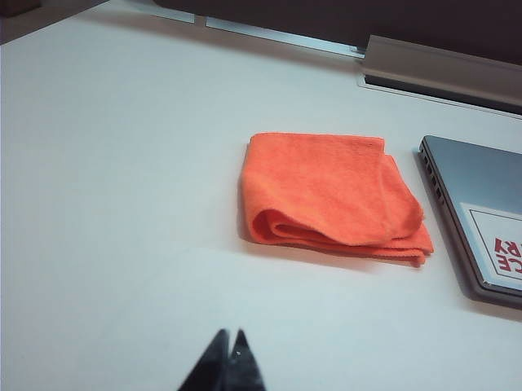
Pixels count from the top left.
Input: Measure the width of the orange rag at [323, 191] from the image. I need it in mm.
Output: about 161 mm
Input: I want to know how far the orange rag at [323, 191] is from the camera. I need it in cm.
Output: about 33.5 cm
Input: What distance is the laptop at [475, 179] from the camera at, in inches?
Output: about 14.8 in
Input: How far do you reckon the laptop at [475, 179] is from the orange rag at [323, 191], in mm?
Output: about 166 mm
